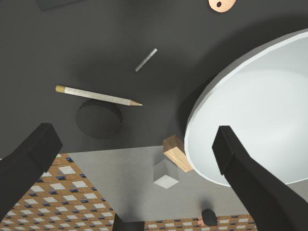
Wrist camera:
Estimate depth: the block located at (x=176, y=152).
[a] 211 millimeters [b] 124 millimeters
a
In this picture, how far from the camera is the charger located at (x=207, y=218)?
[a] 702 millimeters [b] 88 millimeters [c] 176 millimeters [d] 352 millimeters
d
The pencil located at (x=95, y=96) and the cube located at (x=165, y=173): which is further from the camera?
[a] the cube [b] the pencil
a
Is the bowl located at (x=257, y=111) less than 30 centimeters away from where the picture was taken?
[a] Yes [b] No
a
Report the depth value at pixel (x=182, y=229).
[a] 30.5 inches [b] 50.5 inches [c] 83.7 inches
c
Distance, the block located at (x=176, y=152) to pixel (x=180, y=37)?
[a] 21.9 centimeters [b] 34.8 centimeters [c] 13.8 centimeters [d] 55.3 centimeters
c
